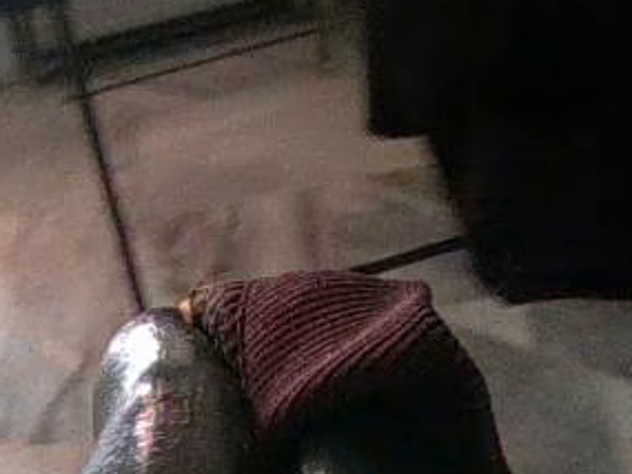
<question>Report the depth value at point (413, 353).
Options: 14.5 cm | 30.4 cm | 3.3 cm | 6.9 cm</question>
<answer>6.9 cm</answer>
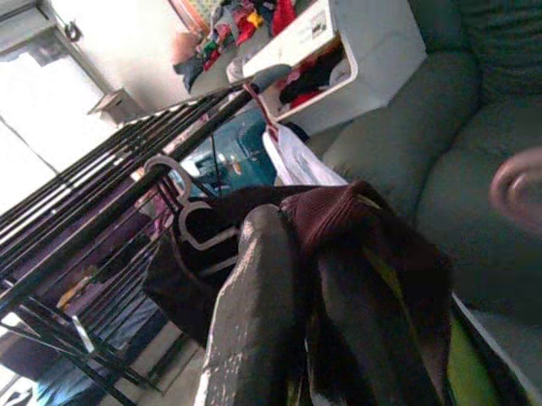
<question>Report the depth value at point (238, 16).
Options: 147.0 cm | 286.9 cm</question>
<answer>147.0 cm</answer>
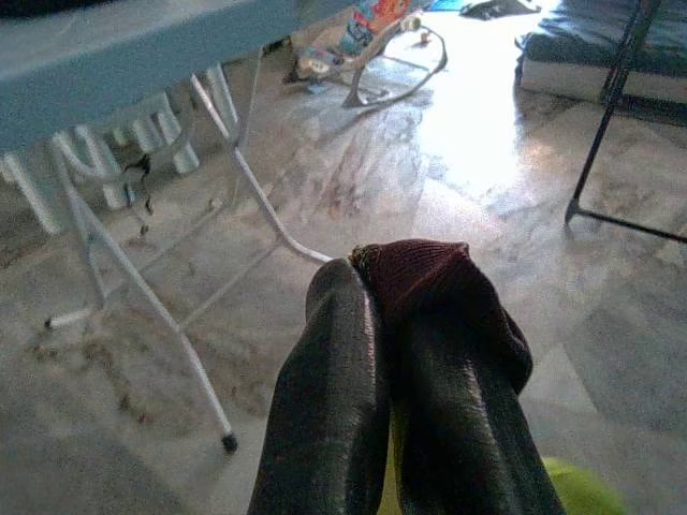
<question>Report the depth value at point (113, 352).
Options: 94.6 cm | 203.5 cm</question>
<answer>94.6 cm</answer>
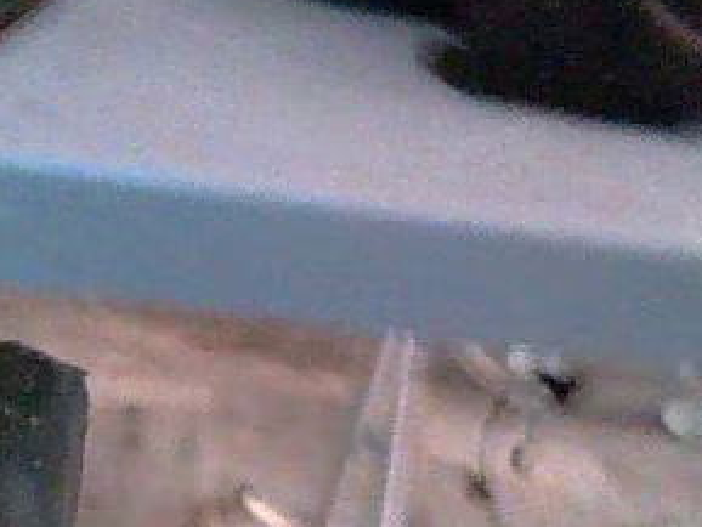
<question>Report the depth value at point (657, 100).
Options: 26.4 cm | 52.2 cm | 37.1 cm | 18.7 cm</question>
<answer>37.1 cm</answer>
